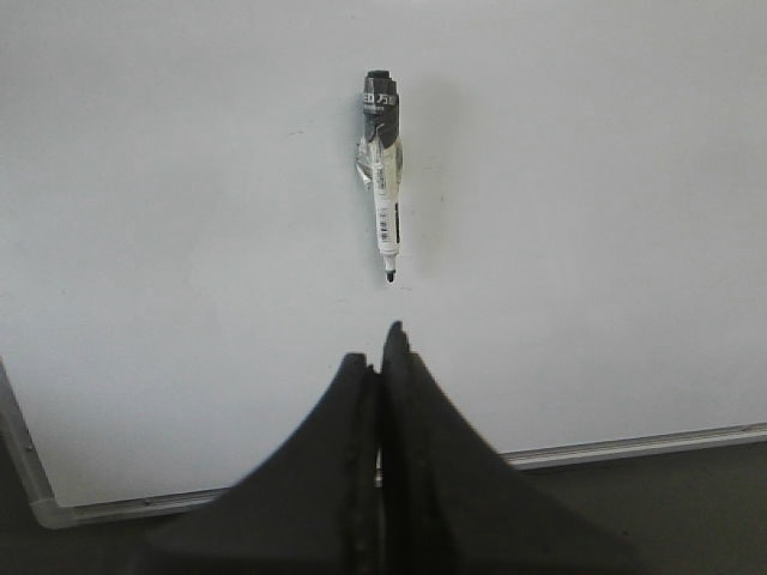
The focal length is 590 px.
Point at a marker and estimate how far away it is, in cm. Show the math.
Pixel: (379, 150)
Endpoints: (379, 71), (379, 250)
Apparent size = 250 - 71 = 179 px
True size ~ 11.1 cm
Distance = focal length * true size / apparent size = 590 * 11.1 / 179 = 36.6 cm
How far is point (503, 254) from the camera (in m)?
0.410
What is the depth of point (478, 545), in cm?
6.2
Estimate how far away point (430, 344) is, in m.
0.436
